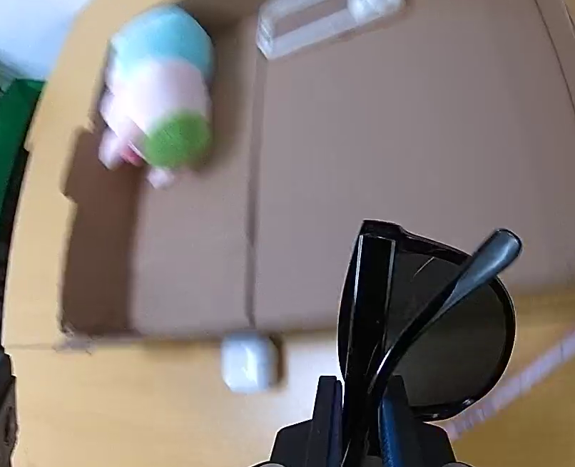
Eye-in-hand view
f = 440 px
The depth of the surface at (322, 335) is 29.9cm.
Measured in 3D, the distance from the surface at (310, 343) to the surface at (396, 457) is 23.1cm.
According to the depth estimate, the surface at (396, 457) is 7.5cm from the camera.
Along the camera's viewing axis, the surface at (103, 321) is 41.3cm out.
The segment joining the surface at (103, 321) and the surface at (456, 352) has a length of 38.6cm.
